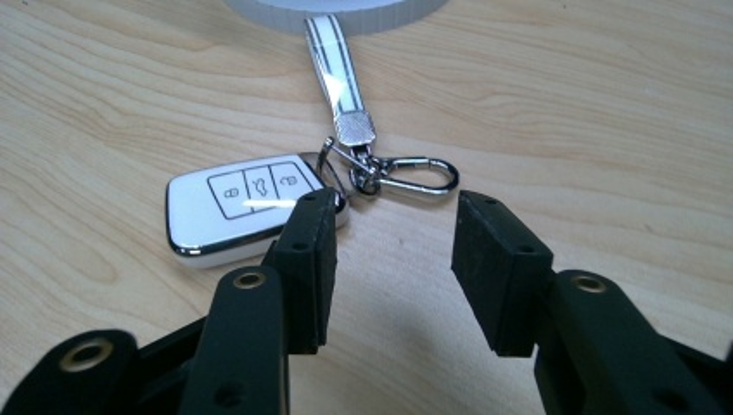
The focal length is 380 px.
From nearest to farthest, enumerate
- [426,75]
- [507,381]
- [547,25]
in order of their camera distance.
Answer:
[507,381] < [426,75] < [547,25]

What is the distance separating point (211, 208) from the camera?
0.452 feet

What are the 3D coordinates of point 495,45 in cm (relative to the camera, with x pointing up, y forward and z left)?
(9.1, 21.0, -7.3)

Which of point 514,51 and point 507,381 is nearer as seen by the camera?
point 507,381

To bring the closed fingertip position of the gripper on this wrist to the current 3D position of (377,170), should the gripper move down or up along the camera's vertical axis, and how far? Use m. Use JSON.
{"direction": "up", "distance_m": 0.022}

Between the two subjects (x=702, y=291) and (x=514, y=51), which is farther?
(x=514, y=51)

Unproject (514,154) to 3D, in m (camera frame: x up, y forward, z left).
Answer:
(0.024, 0.171, -0.068)

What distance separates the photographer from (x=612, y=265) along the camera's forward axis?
14.4 cm

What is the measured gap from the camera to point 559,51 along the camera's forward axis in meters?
0.208

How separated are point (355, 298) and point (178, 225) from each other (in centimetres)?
6.8

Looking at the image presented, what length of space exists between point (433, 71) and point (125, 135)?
156 mm

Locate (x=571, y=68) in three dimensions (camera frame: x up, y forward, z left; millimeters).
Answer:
(75, 201, -111)

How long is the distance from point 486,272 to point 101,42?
246 millimetres

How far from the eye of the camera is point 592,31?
217 mm

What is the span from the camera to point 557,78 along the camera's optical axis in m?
0.197

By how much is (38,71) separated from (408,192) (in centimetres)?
20.9

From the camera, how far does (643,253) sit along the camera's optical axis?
147 millimetres

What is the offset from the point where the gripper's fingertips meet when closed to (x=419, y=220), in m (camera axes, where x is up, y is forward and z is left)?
(0.001, 0.041, -0.013)

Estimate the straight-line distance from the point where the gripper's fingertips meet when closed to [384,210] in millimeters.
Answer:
44

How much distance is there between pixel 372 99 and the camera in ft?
0.618

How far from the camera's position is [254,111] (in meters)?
0.184

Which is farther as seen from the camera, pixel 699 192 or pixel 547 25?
pixel 547 25

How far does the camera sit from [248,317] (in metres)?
0.061

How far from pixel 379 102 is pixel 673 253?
14.0 cm

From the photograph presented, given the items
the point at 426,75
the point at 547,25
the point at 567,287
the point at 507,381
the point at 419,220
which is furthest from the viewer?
the point at 547,25

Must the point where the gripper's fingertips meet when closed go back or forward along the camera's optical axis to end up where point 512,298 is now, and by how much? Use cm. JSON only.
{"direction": "back", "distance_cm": 3.8}

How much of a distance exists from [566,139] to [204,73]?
18.5cm
